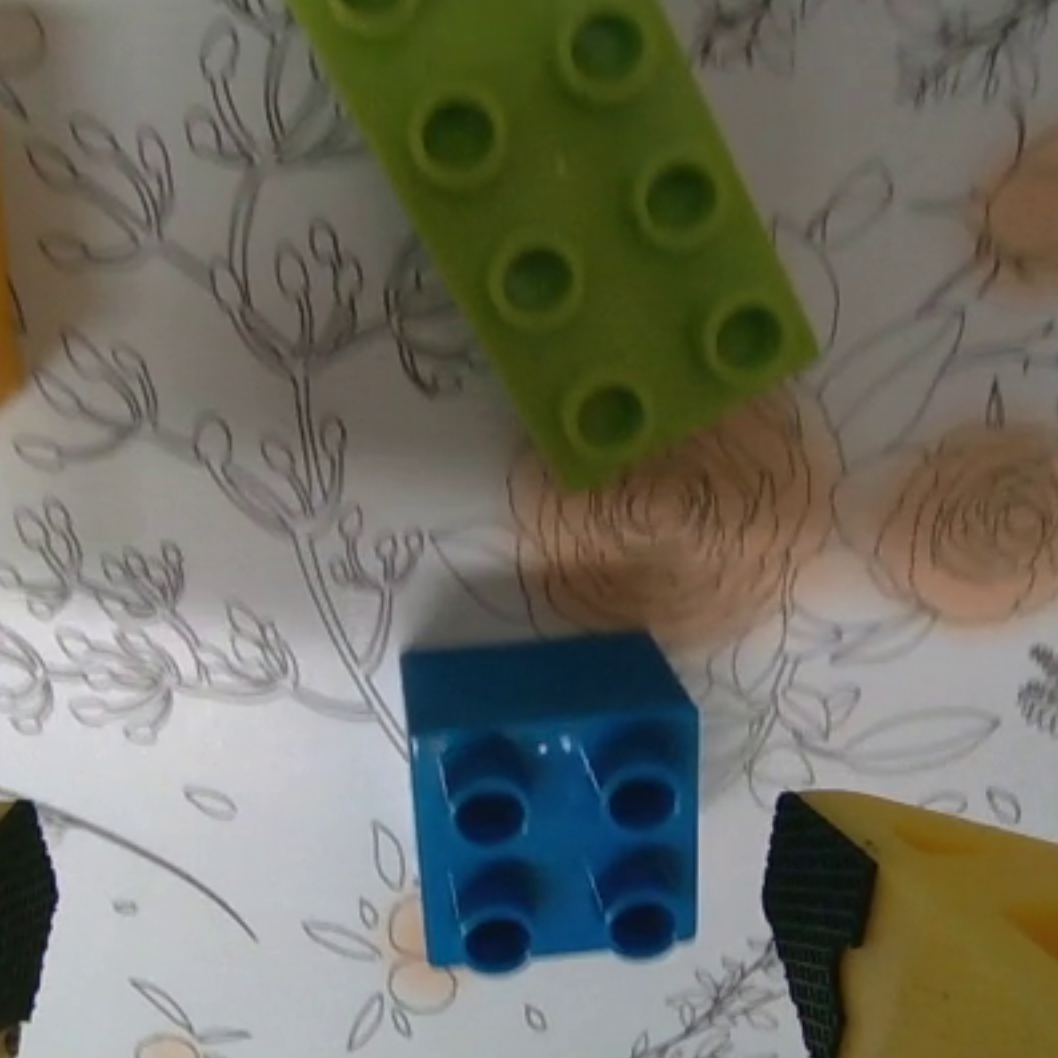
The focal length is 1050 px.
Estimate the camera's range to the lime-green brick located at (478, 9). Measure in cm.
9.7

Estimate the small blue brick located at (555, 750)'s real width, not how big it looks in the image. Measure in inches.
1.2

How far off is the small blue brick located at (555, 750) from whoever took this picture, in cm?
11.1

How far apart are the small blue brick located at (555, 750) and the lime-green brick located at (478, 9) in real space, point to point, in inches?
3.0

